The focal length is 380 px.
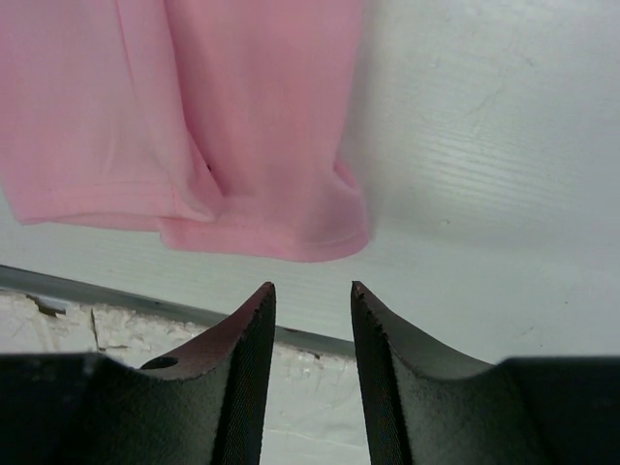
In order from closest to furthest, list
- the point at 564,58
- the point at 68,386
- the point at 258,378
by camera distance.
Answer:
the point at 68,386 → the point at 258,378 → the point at 564,58

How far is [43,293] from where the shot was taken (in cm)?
25.7

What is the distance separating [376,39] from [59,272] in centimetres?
24.0

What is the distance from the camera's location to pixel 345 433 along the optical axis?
28.4cm

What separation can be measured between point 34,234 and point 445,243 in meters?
0.250

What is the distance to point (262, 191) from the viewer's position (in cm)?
20.6

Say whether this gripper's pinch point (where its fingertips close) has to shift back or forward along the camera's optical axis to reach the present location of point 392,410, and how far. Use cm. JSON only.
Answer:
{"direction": "back", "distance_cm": 7.2}

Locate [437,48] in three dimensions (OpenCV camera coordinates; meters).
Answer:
(0.052, -0.083, 0.165)

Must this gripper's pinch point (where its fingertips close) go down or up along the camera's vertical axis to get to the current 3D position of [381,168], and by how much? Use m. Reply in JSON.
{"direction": "up", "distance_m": 0.053}

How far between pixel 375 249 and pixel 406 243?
0.017 meters

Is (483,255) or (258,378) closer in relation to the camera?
(258,378)

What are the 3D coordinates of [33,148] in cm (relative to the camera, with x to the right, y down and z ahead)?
(-15.3, -4.8, 20.2)

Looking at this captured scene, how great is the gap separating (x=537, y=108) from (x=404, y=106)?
6.0 cm

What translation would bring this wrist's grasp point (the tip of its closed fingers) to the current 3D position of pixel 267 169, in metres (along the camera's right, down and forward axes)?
(-0.025, -0.054, 0.050)

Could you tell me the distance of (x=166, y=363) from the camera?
75 millimetres

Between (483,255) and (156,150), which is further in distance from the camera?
(483,255)

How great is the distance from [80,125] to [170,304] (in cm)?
12.0

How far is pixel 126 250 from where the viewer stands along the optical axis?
9.25 inches

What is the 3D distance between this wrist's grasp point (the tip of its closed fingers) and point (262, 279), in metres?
0.091

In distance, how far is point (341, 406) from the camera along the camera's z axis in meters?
0.269

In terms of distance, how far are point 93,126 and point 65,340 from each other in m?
0.163

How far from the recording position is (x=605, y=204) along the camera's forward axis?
18.8 cm

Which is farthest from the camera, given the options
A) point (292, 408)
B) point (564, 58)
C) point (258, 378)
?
point (292, 408)

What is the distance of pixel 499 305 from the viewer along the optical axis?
8.78 inches

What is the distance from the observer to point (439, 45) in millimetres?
164

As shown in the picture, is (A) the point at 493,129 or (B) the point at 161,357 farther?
(A) the point at 493,129

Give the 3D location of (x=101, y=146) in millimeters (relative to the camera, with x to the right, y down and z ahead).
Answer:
(-114, -48, 198)
